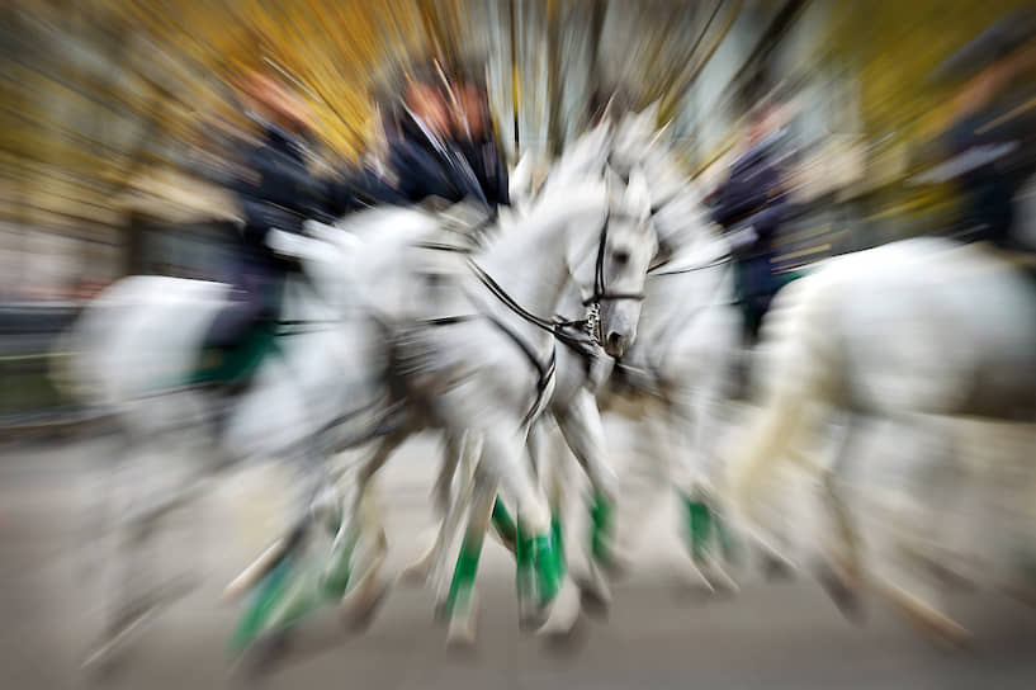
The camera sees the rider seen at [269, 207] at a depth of 2.4 meters.
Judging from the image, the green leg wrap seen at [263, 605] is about 0.4 meters long.
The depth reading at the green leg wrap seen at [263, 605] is 2.4 meters.
